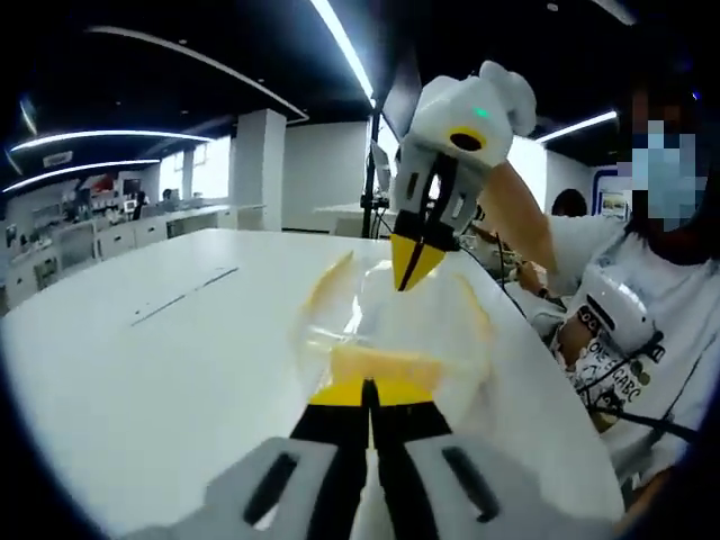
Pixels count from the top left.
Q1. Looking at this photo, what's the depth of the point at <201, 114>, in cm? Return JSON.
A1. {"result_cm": 301.4}

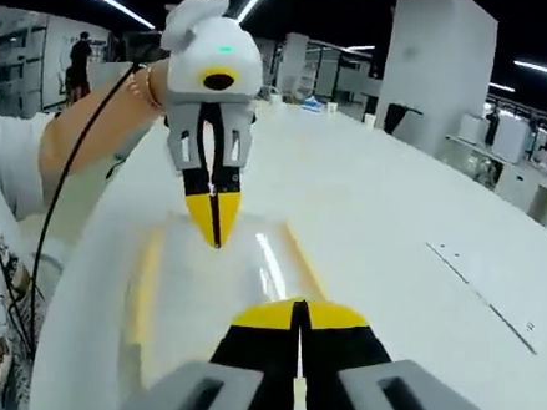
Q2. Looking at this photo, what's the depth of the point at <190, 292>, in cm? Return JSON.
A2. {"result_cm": 28.0}

